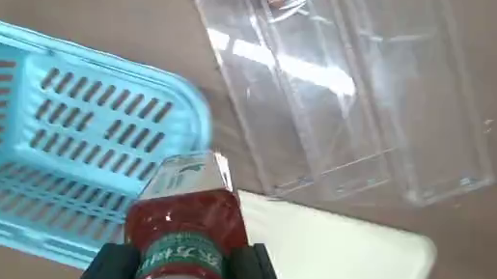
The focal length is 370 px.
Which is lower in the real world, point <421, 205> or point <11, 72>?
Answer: Point <421, 205>
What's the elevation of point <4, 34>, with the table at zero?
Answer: 17.7 centimeters
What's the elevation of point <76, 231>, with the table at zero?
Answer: 14.2 centimeters
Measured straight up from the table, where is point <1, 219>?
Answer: 16.2 centimeters
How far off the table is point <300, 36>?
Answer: 0.0 centimeters
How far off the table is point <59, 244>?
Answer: 16.8 centimeters
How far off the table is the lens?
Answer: 54.9 centimeters
